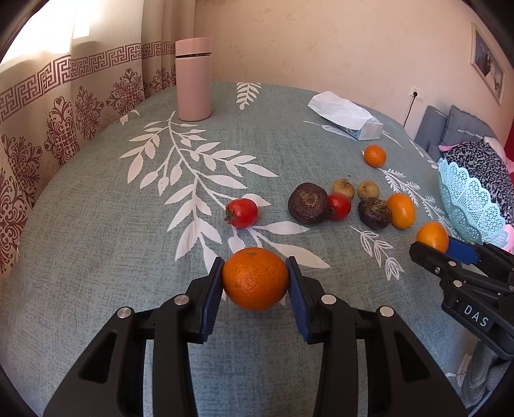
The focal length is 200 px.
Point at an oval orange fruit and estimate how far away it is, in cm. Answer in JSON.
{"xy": [256, 277], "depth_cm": 9.7}
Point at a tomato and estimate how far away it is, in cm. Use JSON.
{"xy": [241, 212], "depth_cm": 16.3}
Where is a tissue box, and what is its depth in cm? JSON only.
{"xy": [372, 129], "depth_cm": 33.4}
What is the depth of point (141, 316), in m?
0.066
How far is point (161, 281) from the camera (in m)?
0.130
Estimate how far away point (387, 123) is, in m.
0.459
